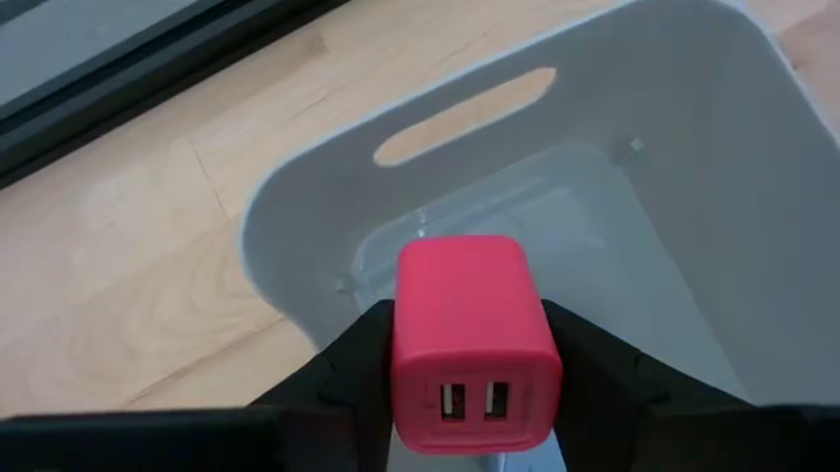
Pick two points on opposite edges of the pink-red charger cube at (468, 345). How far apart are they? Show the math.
Physical size ≈ 3.0 cm
Edges: (391, 345), (555, 345)
Apparent size = 555 - 391 = 164 px
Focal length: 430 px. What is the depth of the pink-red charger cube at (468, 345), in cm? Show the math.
Distance from the camera = focal length * physical size / apparent size = 430 * 3.0 / 164 = 7.9 cm
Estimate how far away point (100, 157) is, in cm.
18.3
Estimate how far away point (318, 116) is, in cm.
18.3
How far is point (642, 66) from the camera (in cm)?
11.9
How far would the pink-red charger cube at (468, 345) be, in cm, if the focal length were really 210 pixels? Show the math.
Distance from the camera = focal length * physical size / apparent size = 210 * 3.0 / 164 = 3.8 cm
